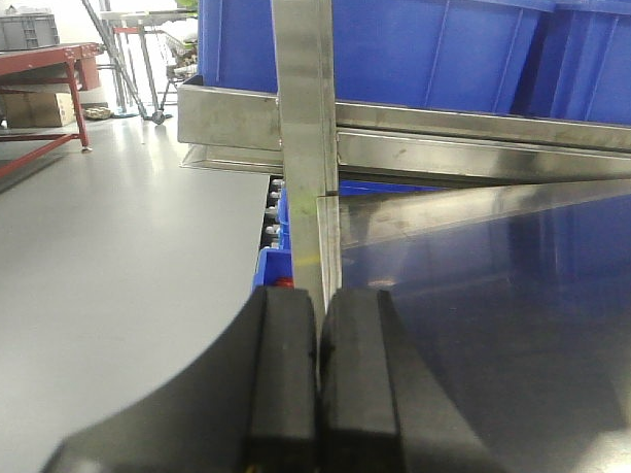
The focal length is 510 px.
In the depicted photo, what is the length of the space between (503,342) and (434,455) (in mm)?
301

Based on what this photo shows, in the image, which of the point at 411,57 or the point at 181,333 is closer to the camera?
the point at 411,57

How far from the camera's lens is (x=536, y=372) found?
0.320 meters

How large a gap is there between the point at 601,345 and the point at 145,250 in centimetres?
193.2

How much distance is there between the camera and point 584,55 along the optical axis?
625mm

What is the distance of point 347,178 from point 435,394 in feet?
1.759

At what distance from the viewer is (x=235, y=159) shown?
62.2 centimetres

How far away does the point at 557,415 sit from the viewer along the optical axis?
0.287 metres

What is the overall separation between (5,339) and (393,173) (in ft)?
4.718

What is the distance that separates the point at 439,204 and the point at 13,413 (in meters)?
1.219

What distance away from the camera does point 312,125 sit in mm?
552

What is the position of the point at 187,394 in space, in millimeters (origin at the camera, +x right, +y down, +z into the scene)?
(-19, 23, 77)

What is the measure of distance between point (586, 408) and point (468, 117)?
402mm

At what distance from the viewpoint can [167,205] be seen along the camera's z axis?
8.221ft

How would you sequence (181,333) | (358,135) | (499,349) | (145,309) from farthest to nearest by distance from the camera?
(145,309) > (181,333) > (358,135) > (499,349)

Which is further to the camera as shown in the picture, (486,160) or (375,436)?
(486,160)

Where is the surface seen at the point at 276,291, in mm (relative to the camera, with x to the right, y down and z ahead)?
(-9, 12, 113)

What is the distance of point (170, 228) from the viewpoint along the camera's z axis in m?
2.253

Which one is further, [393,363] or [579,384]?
[579,384]

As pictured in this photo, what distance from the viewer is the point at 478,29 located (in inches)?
25.64

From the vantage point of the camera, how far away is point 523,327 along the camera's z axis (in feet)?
1.183

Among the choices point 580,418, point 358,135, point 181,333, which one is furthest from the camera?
point 181,333

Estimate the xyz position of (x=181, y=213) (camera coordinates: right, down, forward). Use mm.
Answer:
(-636, -108, 2402)
